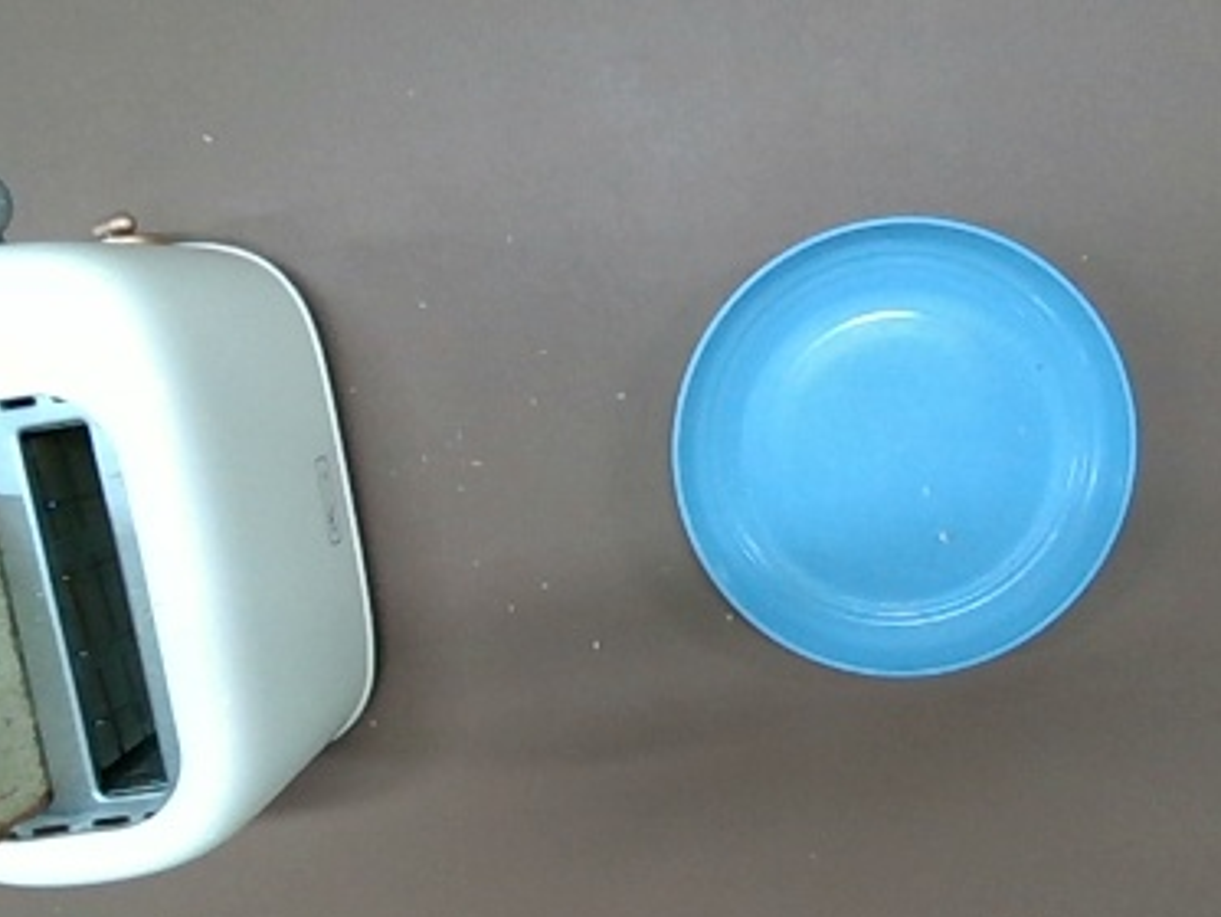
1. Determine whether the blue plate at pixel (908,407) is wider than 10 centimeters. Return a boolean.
True
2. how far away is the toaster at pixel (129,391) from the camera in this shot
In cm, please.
41.6 centimeters
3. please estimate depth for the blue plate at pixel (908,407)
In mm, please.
560 millimeters
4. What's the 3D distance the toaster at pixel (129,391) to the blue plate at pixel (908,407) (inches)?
12.4 inches
